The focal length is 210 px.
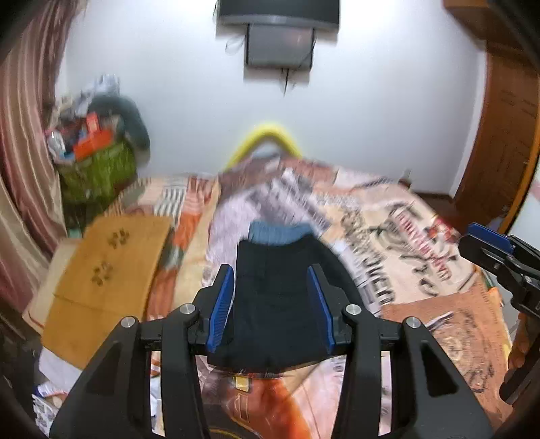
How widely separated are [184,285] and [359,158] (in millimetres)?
1521

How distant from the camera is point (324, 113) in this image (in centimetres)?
124.9

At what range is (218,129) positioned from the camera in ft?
4.136

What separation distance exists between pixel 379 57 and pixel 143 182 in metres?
1.646

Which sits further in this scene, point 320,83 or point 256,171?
point 320,83

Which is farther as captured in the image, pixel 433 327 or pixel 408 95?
pixel 408 95

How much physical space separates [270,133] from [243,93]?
32.5 cm

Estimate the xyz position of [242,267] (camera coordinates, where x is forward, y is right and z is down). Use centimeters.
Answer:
(35.4, -5.1, 8.8)

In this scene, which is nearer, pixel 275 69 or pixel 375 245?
pixel 375 245

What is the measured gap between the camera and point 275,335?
278 millimetres

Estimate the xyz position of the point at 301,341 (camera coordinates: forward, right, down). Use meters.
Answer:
(0.273, 0.046, 0.188)

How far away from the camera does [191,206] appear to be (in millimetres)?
754

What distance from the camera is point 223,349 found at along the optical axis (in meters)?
0.250

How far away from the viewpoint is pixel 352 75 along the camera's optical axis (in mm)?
1074

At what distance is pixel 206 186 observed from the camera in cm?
80.2

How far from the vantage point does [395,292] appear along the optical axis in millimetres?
338

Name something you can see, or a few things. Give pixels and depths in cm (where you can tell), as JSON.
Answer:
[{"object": "wooden door", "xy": [500, 118]}, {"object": "wooden board", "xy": [108, 270], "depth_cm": 40.9}, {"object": "printed bedspread", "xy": [405, 243], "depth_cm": 48.2}, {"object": "folded black pants", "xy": [275, 297], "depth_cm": 32.5}, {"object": "yellow hoop", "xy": [267, 138]}]

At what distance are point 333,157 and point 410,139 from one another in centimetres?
75.1
